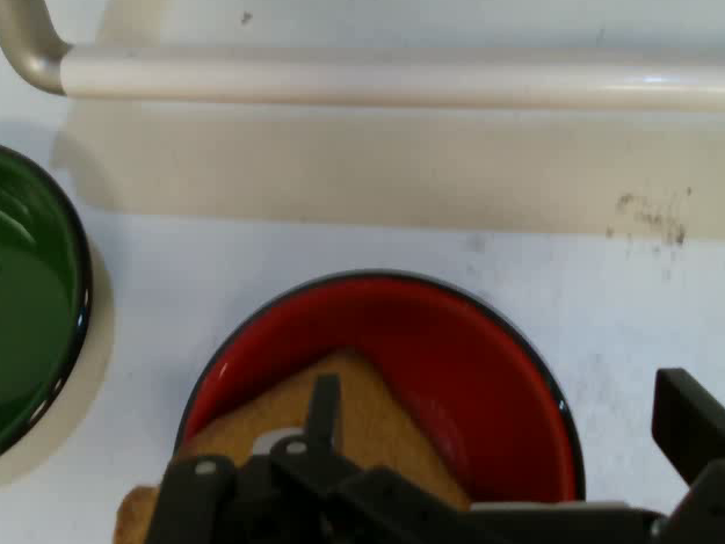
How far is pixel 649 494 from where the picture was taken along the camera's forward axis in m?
0.304

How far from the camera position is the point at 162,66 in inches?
9.86

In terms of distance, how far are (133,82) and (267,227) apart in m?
0.118

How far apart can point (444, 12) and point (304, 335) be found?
0.631 ft

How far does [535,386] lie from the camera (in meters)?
0.277

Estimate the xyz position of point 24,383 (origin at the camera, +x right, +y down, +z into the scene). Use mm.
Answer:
(-165, 55, 348)

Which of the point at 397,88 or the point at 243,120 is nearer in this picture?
the point at 397,88

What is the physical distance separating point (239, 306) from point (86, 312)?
70mm

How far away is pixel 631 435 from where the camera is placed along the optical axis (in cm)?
31.1

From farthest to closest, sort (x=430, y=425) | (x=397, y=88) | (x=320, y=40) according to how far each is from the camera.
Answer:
(x=320, y=40) → (x=430, y=425) → (x=397, y=88)

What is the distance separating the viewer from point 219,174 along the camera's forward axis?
1.207ft

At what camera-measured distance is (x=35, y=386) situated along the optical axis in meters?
0.346

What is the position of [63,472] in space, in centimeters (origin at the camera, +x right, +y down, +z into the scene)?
(-14.3, 9.6, 34.1)

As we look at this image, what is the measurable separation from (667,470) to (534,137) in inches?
6.53

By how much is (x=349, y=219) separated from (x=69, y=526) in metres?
0.197

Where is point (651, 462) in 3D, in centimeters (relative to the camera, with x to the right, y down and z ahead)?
(12.5, 8.3, 30.7)

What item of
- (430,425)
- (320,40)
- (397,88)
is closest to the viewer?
(397,88)

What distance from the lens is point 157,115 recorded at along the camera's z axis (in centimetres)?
38.1

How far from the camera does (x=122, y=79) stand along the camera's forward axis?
0.254 m

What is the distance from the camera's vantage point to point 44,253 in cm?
36.1

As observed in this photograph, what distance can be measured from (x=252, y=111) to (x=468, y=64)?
165mm

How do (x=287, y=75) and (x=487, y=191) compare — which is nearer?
(x=287, y=75)

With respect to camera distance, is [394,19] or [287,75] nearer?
[287,75]
